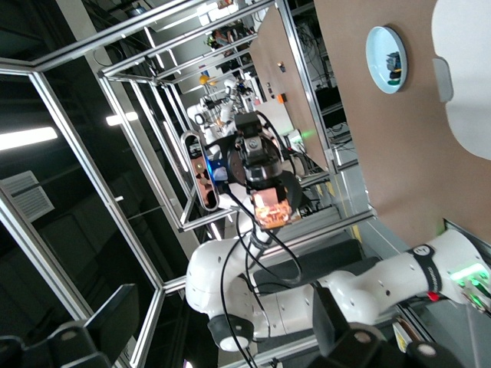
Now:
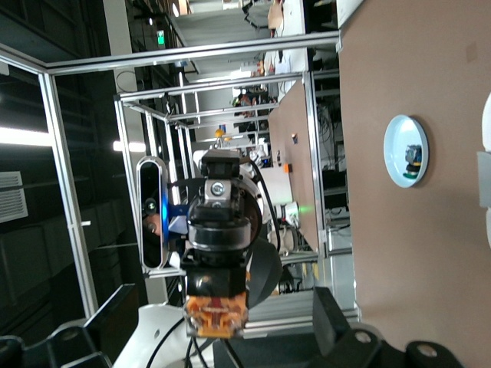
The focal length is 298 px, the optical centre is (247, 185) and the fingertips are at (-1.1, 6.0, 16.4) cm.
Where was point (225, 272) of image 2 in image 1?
[272, 189]
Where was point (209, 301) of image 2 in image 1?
[268, 208]
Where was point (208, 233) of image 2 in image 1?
[258, 171]
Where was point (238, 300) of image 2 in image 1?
[284, 203]
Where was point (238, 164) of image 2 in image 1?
[260, 123]
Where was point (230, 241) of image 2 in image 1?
[272, 172]
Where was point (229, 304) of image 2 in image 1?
[279, 207]
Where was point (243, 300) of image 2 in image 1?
[286, 203]
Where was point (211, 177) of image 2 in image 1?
[246, 137]
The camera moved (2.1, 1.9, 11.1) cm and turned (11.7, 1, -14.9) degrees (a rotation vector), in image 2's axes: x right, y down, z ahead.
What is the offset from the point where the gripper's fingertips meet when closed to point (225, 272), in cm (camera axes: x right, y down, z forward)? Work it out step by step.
In image 1: (272, 189)
Lens distortion: small
Without the rotation = (272, 189) rotated by (-11.7, -1, 14.9) degrees = (257, 256)
Shift in x = 257 - 225 = 32 px
Pixels from centre = 257 - 247 = 10 px
Depth = (focal length × move right - pixels from centre × move ahead) / shift = (298 × 2.1 - 10 × 11.1) / 32 = (625.8 - 111) / 32 = 514.8 / 32 = 16.1 cm
Right of the camera = (x - centre x) × depth / focal length = (225 - 247) × 16.1 / 298 = -1.2 cm
Down from the camera = (y - centre y) × depth / focal length = (272 - 185) × 16.1 / 298 = 4.7 cm
Offset = (right, down, depth) - fingertips = (-1.2, 4.7, 16.1) - (-1.1, 6.0, 16.4) = (-0.1, -1.3, -0.3) cm
Between the fingers? maybe
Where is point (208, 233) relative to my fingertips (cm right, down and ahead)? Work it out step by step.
In image 1: (258, 171)
Lens distortion: small
Without the rotation = (258, 171) rotated by (-11.7, -1, 14.9) degrees = (248, 234)
Shift in x = 248 - 208 = 40 px
Pixels from centre = 248 - 247 = 1 px
Depth = (focal length × move right - pixels from centre × move ahead) / shift = (298 × 2.1 - 1 × 11.1) / 40 = (625.8 - 11.1) / 40 = 614.7 / 40 = 15.4 cm
Right of the camera = (x - centre x) × depth / focal length = (208 - 247) × 15.4 / 298 = -2.0 cm
Down from the camera = (y - centre y) × depth / focal length = (233 - 185) × 15.4 / 298 = 2.5 cm
Offset = (right, down, depth) - fingertips = (-2.0, 2.5, 15.4) - (-1.1, 6.0, 16.4) = (-0.9, -3.5, -1.0) cm
Between the fingers? no
